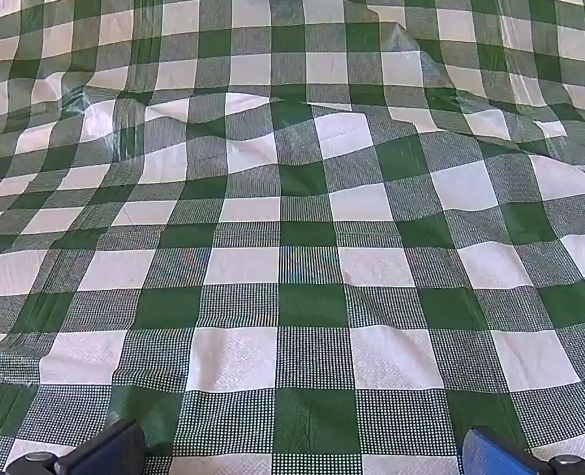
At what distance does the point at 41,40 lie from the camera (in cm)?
40.1

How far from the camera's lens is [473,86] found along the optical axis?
387 mm

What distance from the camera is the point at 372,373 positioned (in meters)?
0.174

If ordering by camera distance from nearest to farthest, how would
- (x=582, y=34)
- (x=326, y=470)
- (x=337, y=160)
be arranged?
(x=326, y=470) → (x=337, y=160) → (x=582, y=34)

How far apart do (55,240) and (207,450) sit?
167 millimetres

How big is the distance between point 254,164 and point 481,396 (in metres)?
0.204

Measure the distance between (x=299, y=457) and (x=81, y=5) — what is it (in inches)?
17.19

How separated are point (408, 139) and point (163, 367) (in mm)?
200

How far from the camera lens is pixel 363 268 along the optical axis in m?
0.228

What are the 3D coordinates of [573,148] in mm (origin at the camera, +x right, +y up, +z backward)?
(213, 75, -328)

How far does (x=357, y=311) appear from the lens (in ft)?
0.666

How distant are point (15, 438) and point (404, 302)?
0.549 ft

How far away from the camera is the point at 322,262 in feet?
0.763

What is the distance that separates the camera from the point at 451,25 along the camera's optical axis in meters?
0.394

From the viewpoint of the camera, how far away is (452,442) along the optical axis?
0.480ft

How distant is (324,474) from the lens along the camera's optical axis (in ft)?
0.449

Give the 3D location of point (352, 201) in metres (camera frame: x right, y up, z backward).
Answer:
(0.035, 0.021, -0.282)

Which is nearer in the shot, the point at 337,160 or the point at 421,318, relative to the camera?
the point at 421,318

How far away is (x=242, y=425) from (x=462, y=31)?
0.386 meters

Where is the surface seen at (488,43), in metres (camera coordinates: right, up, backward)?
(0.173, 0.181, -0.394)

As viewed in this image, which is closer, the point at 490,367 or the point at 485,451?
the point at 485,451

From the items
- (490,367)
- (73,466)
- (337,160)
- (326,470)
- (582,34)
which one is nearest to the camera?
(73,466)

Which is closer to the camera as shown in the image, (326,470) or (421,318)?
(326,470)
